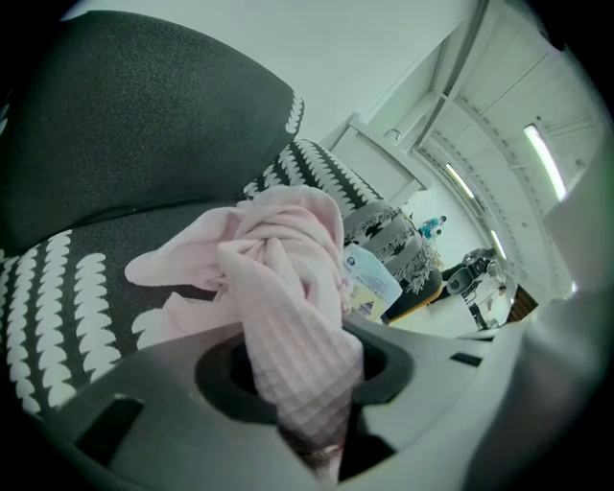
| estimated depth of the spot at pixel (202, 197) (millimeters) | 247 |
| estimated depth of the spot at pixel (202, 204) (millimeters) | 254 |
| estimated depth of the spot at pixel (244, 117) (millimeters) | 201 |
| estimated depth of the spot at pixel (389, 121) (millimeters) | 1208 |
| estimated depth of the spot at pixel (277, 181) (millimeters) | 342 |
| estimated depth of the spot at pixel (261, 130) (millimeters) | 247 |
